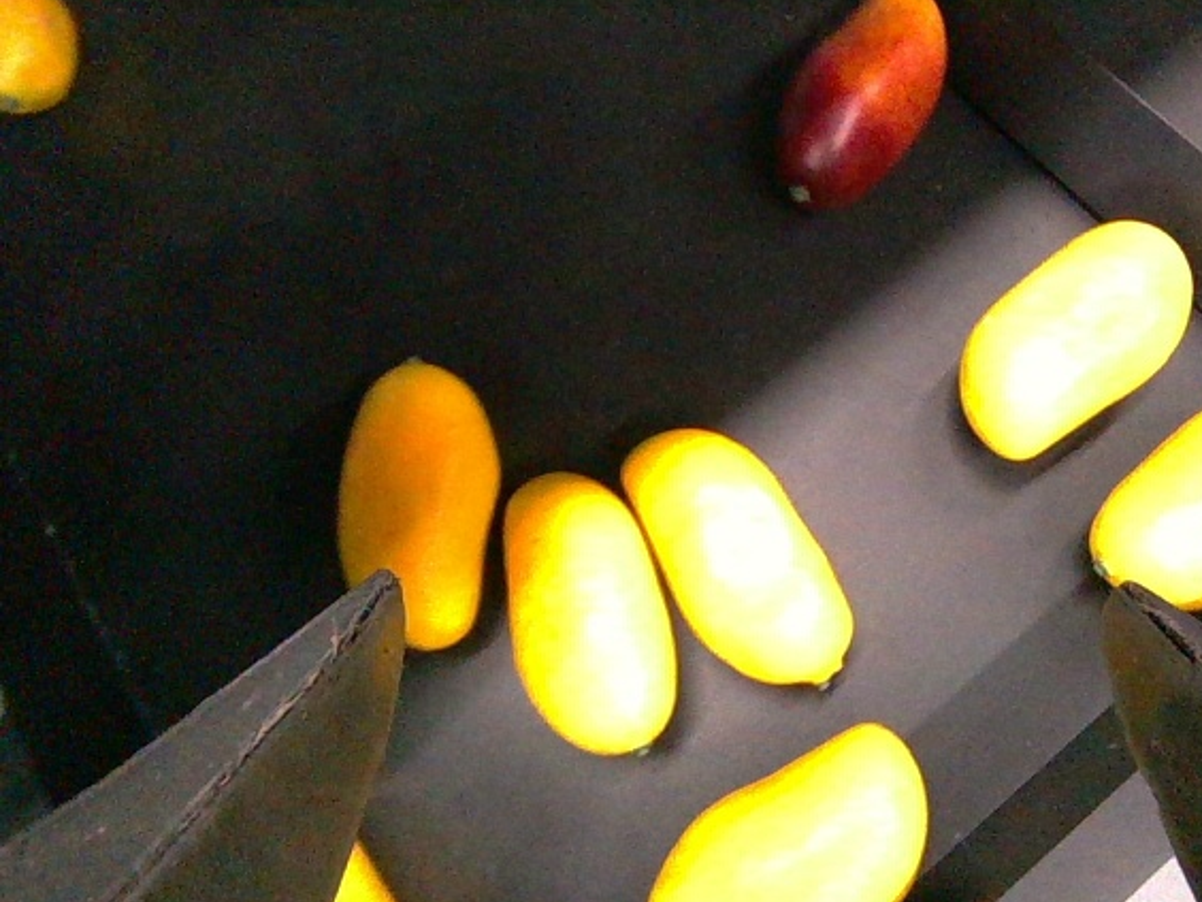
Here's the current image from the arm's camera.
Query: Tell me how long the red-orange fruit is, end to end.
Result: Tip to tip, the red-orange fruit measures about 0.103m.
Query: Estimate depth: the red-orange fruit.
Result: From the viewpoint of this photo, the red-orange fruit is 0.373m away.
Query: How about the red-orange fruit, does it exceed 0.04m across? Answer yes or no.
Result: yes
